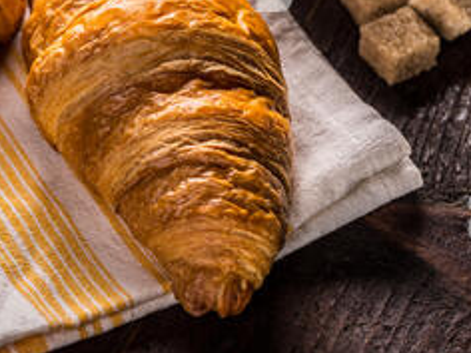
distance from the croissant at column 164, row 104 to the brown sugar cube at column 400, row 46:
8.8 centimetres
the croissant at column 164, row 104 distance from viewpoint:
46.4 centimetres
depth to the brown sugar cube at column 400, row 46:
51.2 centimetres
